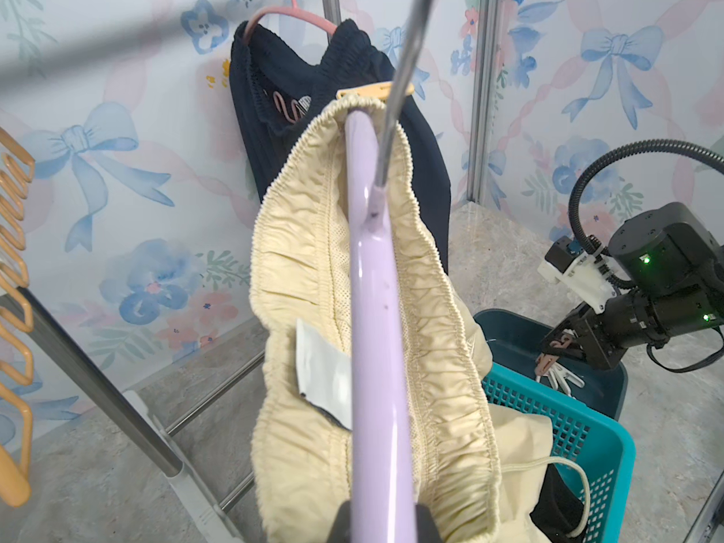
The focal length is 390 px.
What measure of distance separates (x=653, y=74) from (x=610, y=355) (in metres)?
0.521

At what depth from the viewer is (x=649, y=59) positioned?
0.650 meters

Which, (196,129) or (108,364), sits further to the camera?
(108,364)

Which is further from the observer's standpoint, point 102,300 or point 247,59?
point 102,300

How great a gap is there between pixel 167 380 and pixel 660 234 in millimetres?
750

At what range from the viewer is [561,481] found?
0.439 meters

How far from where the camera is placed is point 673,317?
1.162ft

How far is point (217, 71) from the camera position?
24.36 inches

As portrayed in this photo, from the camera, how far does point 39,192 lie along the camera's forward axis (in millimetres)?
553

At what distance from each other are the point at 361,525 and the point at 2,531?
74.0cm

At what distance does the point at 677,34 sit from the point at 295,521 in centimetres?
84.3

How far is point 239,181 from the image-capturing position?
70.4 centimetres

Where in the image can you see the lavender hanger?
[374, 336]

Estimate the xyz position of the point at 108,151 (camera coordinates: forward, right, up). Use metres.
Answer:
(0.578, -0.347, 0.152)

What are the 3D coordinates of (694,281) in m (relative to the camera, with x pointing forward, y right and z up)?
(0.327, 0.302, -0.009)

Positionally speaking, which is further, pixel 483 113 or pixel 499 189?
pixel 499 189

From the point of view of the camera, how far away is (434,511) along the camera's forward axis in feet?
0.399

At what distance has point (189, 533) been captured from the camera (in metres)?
0.506
